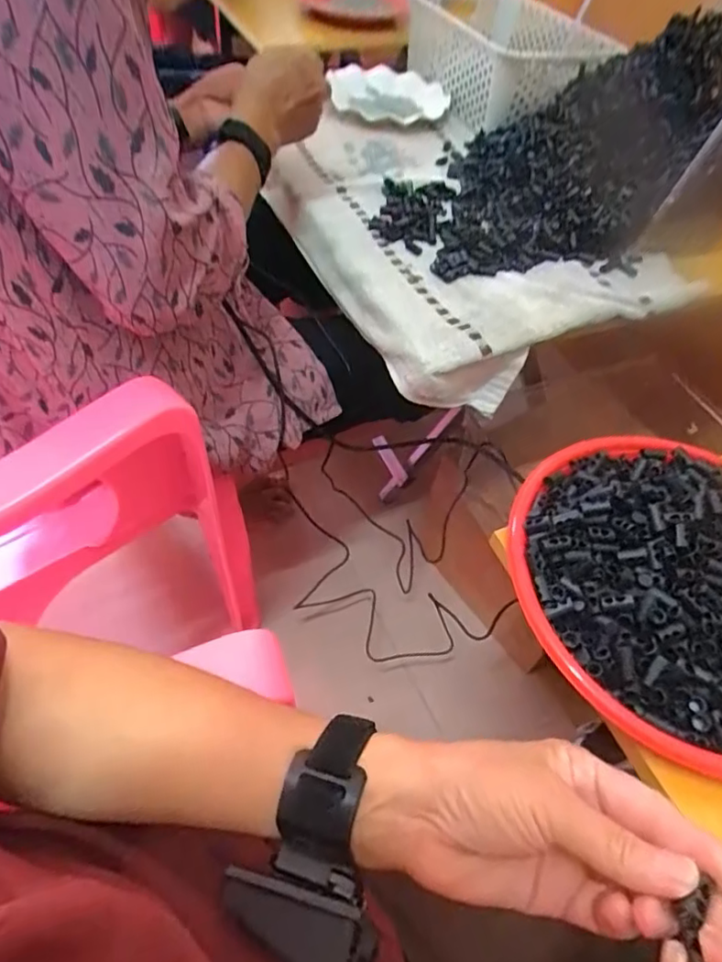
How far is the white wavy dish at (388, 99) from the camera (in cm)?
84.8
